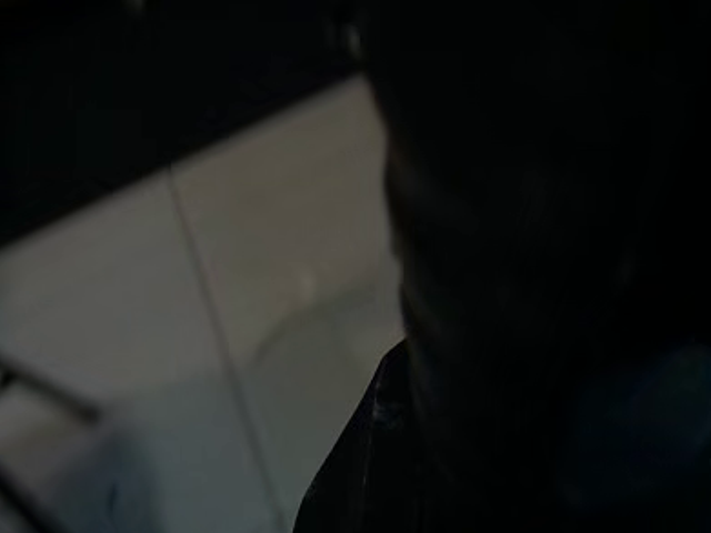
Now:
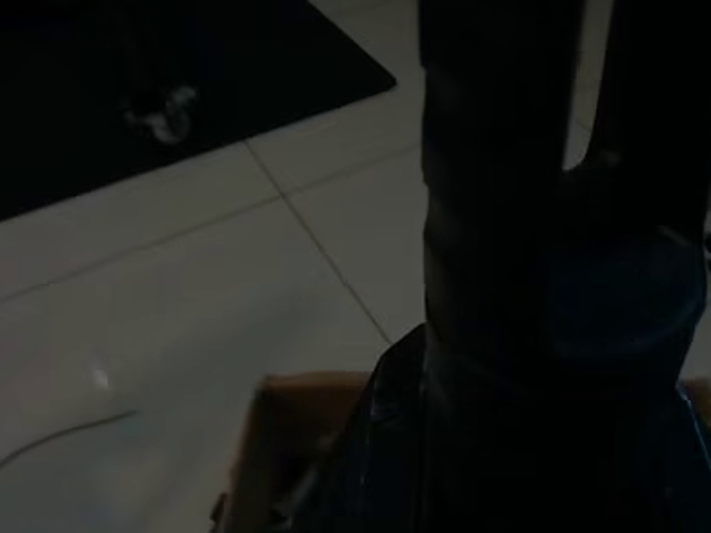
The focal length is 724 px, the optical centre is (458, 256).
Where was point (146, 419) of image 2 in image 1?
[388, 296]
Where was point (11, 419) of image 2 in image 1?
[277, 301]
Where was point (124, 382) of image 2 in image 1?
[364, 267]
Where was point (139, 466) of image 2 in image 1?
[388, 335]
